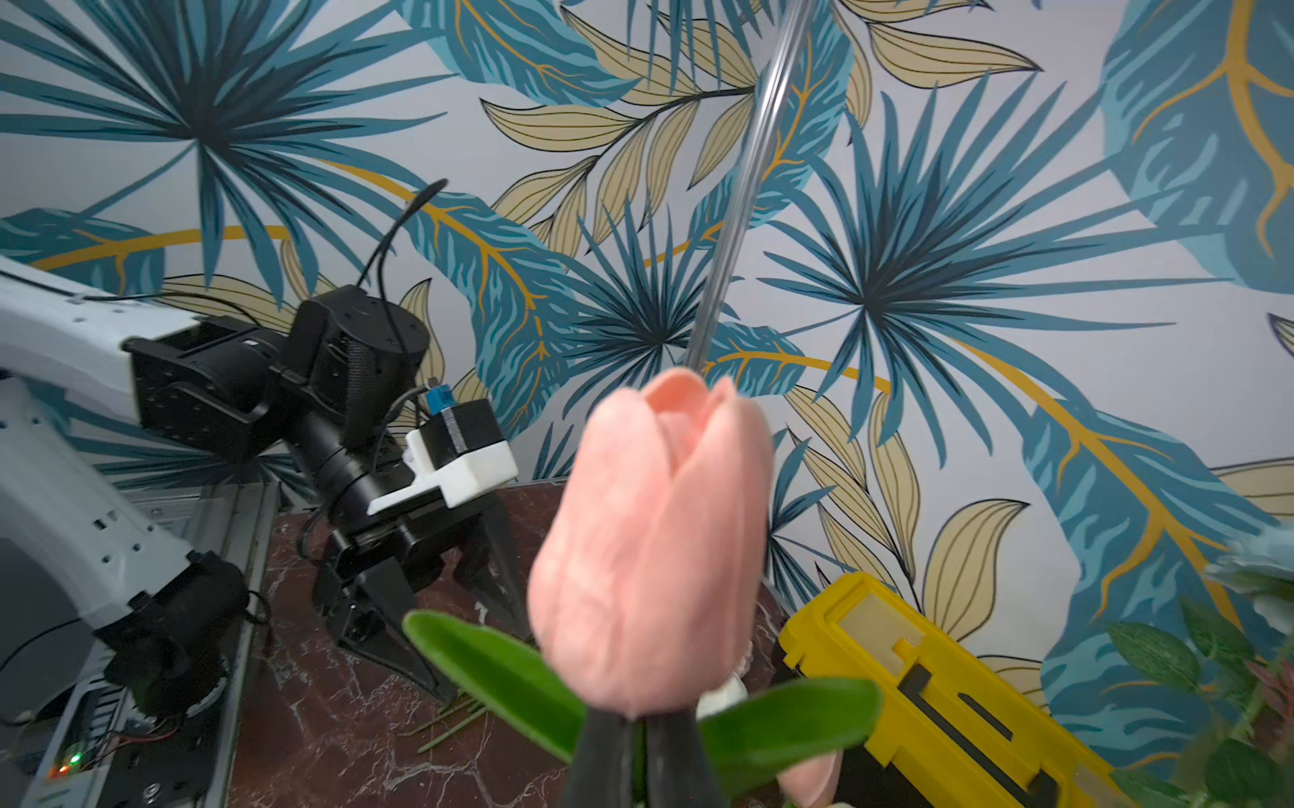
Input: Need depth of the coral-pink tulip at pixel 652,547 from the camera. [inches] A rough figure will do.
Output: 2 inches
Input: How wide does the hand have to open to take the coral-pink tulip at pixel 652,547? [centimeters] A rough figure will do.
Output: 3 centimeters
